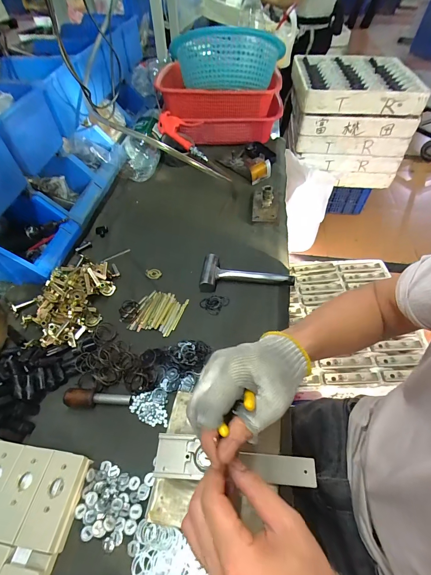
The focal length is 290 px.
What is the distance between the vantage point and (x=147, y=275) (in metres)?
0.589

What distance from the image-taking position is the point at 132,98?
926 millimetres

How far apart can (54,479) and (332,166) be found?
1714 millimetres

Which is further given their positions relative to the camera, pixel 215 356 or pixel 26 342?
pixel 26 342

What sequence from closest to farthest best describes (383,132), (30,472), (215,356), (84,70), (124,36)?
(215,356)
(30,472)
(84,70)
(124,36)
(383,132)

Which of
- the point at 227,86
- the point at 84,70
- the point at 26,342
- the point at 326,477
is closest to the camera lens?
the point at 326,477

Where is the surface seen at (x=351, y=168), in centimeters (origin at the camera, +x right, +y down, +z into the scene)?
(73.0, -63.5, 153.4)

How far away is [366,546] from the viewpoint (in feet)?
1.260

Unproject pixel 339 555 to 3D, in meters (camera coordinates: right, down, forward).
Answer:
(0.169, 0.365, 0.390)

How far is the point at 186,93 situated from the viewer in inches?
31.46

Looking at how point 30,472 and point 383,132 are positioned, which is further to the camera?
point 383,132

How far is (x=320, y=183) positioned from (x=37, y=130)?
1.316 m

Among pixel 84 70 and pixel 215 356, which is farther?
pixel 84 70

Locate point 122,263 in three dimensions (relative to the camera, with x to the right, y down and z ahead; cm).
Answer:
(-19.5, -5.1, 60.2)

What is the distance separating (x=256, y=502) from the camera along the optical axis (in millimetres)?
241

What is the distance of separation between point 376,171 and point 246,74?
3.563 ft

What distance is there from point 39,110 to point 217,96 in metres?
0.460

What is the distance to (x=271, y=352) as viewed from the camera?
0.289 meters

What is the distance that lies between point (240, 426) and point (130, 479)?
0.700ft

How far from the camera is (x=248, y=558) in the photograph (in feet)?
0.659

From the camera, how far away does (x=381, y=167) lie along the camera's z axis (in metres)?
1.512

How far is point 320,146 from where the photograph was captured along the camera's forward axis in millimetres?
1463

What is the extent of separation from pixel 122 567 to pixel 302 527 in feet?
0.748
